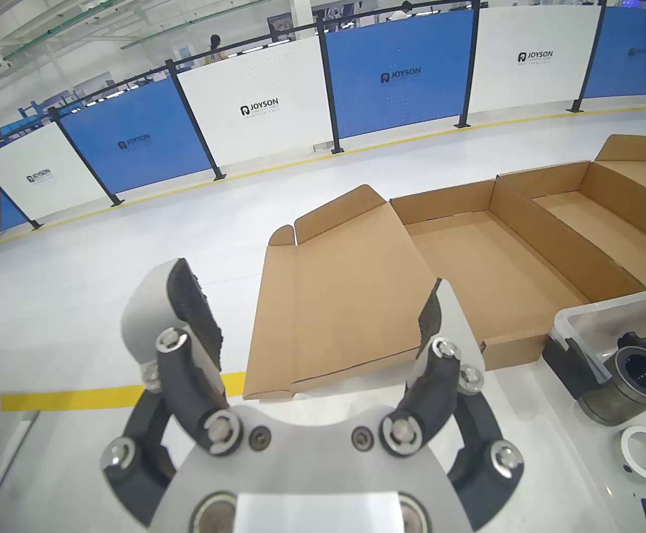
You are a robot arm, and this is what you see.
How far back from the lens is the surface at (377, 107) in feet? Round it. Roughly 8 feet from the viewpoint.
Distance of the surface at (364, 297) from the lens in feet? Round it. It's 1 foot away.
Identify the one closer to the camera: the surface at (337, 130) or the surface at (113, 337). The surface at (113, 337) is closer to the camera.
So how far away from us is the surface at (305, 117) in this picture in feet? Round it. Estimated at 8 feet.
So how far away from us is the surface at (121, 225) in this picture in feet? Round it. 8 feet.
